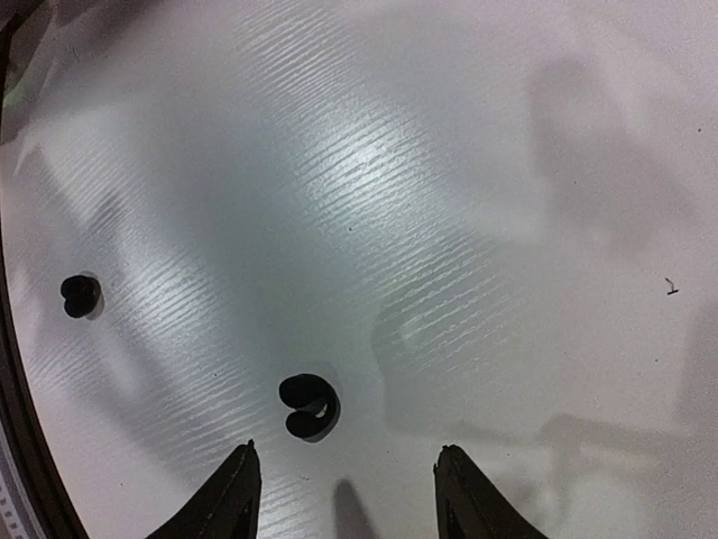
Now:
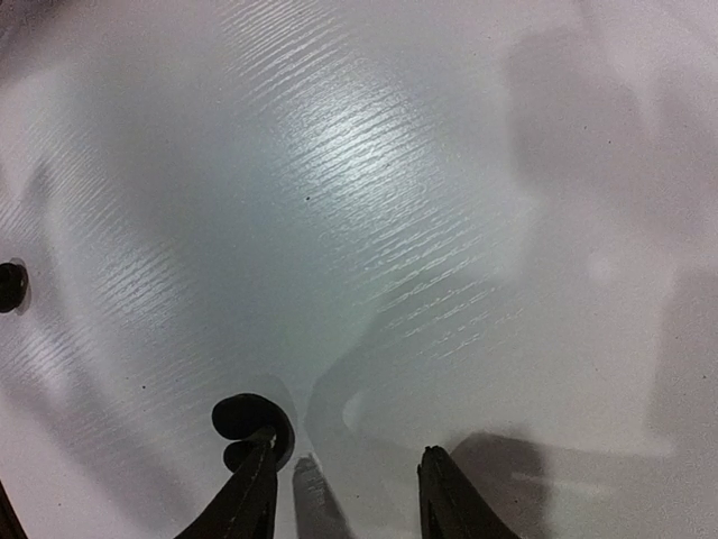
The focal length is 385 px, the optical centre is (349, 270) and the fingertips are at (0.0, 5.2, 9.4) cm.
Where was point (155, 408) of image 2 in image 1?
[223, 391]
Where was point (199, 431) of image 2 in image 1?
[261, 408]
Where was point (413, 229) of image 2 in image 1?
[427, 251]
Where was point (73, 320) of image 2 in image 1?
[144, 323]
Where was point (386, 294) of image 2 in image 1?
[408, 298]
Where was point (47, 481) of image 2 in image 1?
[111, 463]
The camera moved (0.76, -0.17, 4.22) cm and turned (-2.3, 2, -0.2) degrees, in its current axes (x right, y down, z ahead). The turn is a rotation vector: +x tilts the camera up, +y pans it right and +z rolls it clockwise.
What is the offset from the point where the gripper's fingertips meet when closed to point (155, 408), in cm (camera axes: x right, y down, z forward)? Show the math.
Match in image 1: (223, 391)
Lens distortion: too large to triangulate
Estimated depth: about 12.3 cm
Right of the camera: about -7.1 cm
Down from the camera: about 5.1 cm
Offset = (right, down, depth) - fingertips = (-7.1, 5.1, 12.3) - (0.0, 5.2, 9.4) = (-7.1, -0.1, 2.9) cm
Between the fingers? no
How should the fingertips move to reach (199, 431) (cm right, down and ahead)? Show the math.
Match in image 1: (261, 408)
Lens distortion: too large to triangulate
Estimated depth: about 11.9 cm
Right of the camera: about -5.2 cm
Down from the camera: about 5.6 cm
Offset = (right, down, depth) - fingertips = (-5.2, 5.6, 11.9) - (0.0, 5.2, 9.4) = (-5.2, 0.4, 2.5) cm
Between the fingers? no
